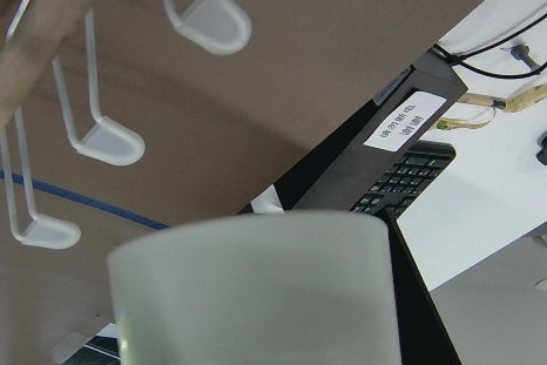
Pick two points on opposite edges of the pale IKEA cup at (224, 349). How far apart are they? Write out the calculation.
Physical size ≈ 5.3 cm
Edge pixels: (122, 360), (397, 333)
Size in the image = sqrt((397 - 122)^2 + (360 - 333)^2) = 276 px
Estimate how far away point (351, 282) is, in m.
0.096
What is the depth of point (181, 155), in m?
0.468
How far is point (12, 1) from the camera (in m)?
0.324
